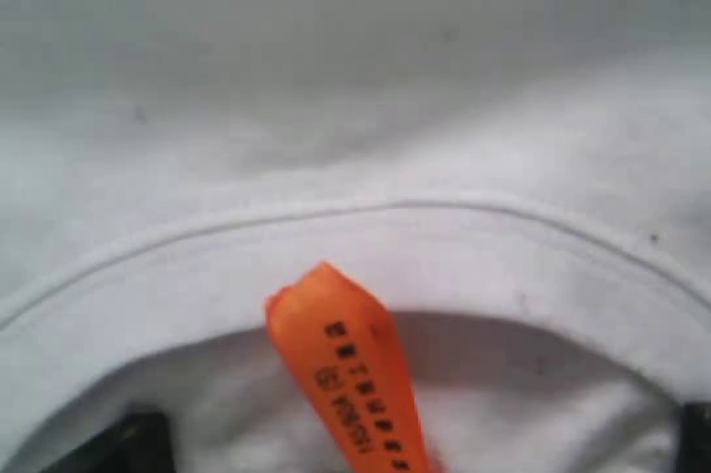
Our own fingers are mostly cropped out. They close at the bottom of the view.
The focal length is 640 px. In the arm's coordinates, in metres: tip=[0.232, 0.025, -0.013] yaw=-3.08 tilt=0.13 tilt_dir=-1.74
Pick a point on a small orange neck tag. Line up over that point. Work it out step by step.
Small orange neck tag: pixel (356, 386)
Where the gripper would land: (424, 455)
Gap right in the image ≈ -0.012 m
Gap up in the image ≈ 0.017 m
Image right, in the arm's axes = (cos(yaw), sin(yaw)) = (cos(-3.08), sin(-3.08)) = (-0.998, -0.062)
Image up, in the arm's axes = (-sin(yaw), cos(yaw)) = (0.062, -0.998)
Move = gap right × image right + gap up × image up = -0.012 × (-0.998, -0.062) + 0.017 × (0.062, -0.998) = (0.013, -0.016) m
Goal = tip + move = (0.232, 0.025) + (0.013, -0.016) = (0.245, 0.009) m
Distance to move = √(0.013² + (-0.016)²) = 0.021 m
Lined up to begin with (within 0.02 m)? 0.021 ≥ 0.02, so no
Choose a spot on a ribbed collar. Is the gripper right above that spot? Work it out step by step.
Ribbed collar: pixel (431, 248)
Where the gripper would land: (424, 455)
Gap right in the image ≈ 0.000 m
Gap up in the image ≈ 0.040 m
Image right, in the arm's axes = (cos(yaw), sin(yaw)) = (cos(-3.08), sin(-3.08)) = (-0.998, -0.062)
Image up, in the arm's axes = (-sin(yaw), cos(yaw)) = (0.062, -0.998)
Move = gap right × image right + gap up × image up = 0.000 × (-0.998, -0.062) + 0.040 × (0.062, -0.998) = (0.002, -0.040) m
Goal = tip + move = (0.232, 0.025) + (0.002, -0.040) = (0.234, -0.015) m
Distance to move = √(0.002² + (-0.040)²) = 0.040 m
Lined up (within 0.02 m)? 0.040 ≥ 0.02, so no
